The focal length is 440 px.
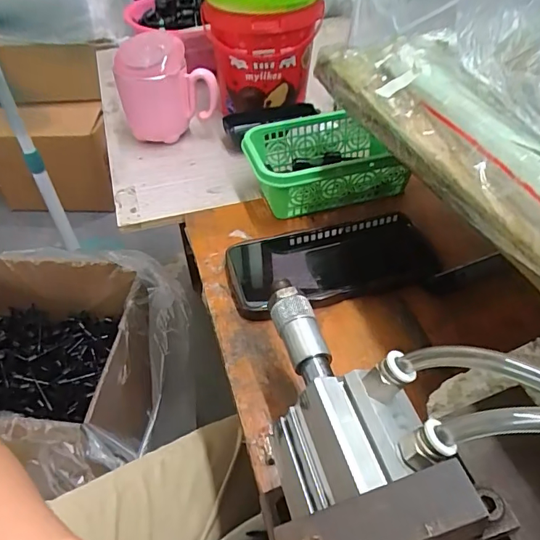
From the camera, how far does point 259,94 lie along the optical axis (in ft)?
1.71

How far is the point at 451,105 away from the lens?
10.26 inches

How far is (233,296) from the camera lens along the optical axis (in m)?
0.36

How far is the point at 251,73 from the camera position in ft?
1.65

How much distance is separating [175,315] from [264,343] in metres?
0.36

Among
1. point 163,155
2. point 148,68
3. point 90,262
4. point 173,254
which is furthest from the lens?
point 173,254

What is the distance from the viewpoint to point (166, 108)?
545mm

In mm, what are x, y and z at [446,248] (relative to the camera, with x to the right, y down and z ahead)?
(150, -18, 389)

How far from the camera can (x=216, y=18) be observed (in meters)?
0.48

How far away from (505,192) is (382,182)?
0.708 ft

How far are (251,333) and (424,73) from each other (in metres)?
0.21

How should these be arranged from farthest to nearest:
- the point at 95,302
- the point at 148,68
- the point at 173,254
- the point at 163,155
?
1. the point at 173,254
2. the point at 95,302
3. the point at 163,155
4. the point at 148,68

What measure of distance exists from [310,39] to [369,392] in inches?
17.13

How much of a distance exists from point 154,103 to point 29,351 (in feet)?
1.69

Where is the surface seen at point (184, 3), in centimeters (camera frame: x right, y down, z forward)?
(-11.7, -36.0, 60.5)

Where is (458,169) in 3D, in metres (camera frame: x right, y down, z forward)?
(0.096, -0.051, 0.234)

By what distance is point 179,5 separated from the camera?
609 millimetres

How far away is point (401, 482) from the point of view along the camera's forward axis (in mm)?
156

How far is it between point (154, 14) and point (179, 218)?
0.37 m

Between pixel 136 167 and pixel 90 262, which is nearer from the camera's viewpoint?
pixel 136 167

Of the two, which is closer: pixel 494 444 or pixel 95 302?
pixel 494 444

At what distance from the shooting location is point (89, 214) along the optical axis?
1568 millimetres
